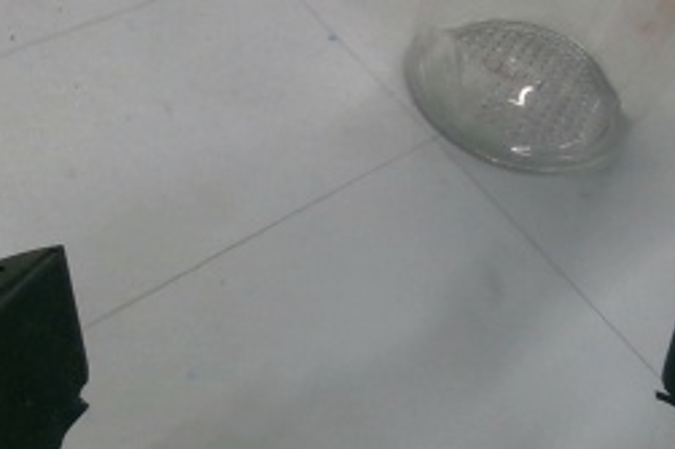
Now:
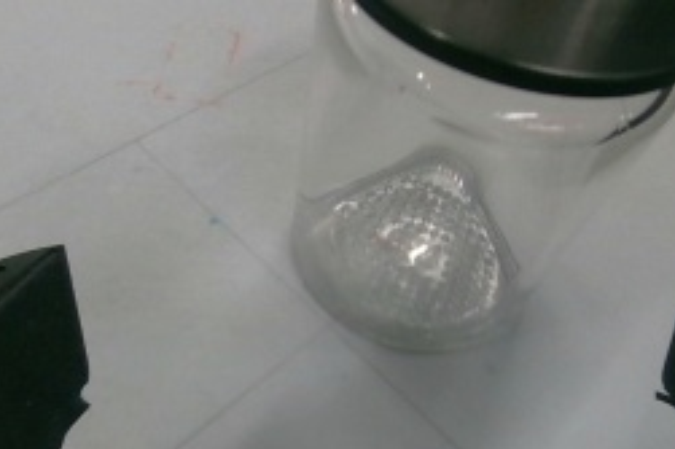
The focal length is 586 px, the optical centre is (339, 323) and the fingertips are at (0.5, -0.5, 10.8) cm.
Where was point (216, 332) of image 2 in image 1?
[328, 130]
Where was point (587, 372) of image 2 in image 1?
out of view
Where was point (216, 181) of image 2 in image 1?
[337, 4]
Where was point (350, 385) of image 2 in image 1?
[448, 190]
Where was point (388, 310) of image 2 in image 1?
[492, 133]
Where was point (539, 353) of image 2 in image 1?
[634, 188]
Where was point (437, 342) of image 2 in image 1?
[537, 164]
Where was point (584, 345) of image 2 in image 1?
out of view
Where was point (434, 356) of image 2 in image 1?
[533, 175]
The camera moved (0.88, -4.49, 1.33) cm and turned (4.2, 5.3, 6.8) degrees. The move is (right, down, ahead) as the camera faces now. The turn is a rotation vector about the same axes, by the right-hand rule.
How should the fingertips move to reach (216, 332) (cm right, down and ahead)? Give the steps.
Same point in image 1: (328, 130)
Lens distortion: small
With the camera's turn undone = (328, 130) rotated by (-4.2, -5.3, -6.8) degrees = (254, 181)
Parallax in y = 181 - 332 = -151 px
Pixels from centre = 181 - 323 = -142 px
Depth = (focal length * move down - pixels from centre * move ahead) / parallax = (586 * (-4.49) - (-142) * 1.33) / (-151) = (-2631.14 - (-188.86)) / (-151) = -2442.28 / (-151) = 16.2 cm
Right of the camera = (x - centre x) * depth / focal length = (216 - 339) * 16.2 / 586 = -3.4 cm
Down from the camera = (y - centre y) * depth / focal length = (332 - 323) * 16.2 / 586 = 0.2 cm
From the fingertips = (right, down, depth) - fingertips = (-3.4, 0.2, 16.2) - (0.5, -0.5, 10.8) = (-3.9, 0.7, 5.4) cm
Would the fingertips close on that exact spot? no
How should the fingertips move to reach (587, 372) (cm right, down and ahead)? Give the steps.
Same point in image 1: out of view, so can't triangulate
Estimated depth ~ 17.1 cm
Right of the camera = (x - centre x) * depth / focal length = (587 - 339) * 17.1 / 586 = 7.2 cm
Down from the camera = (y - centre y) * depth / focal length = (372 - 323) * 17.1 / 586 = 1.4 cm
From the fingertips = (right, down, depth) - fingertips = (7.2, 1.4, 17.1) - (0.5, -0.5, 10.8) = (6.7, 1.9, 6.3) cm
Would the fingertips close on that exact spot? no
